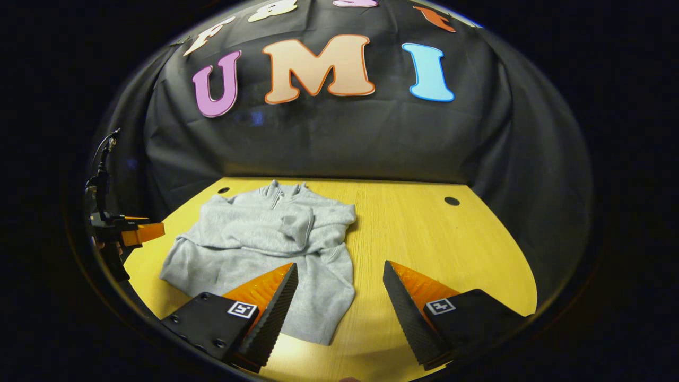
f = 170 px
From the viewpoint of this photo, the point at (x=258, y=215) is 38.9 centimetres away.
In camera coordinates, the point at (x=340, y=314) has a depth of 19.9 centimetres.
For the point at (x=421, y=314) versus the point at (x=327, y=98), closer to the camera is the point at (x=421, y=314).
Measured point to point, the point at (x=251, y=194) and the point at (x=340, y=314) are 52.0 centimetres apart.
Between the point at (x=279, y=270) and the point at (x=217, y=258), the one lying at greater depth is the point at (x=217, y=258).
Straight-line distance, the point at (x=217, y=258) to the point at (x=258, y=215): 16.4 centimetres.
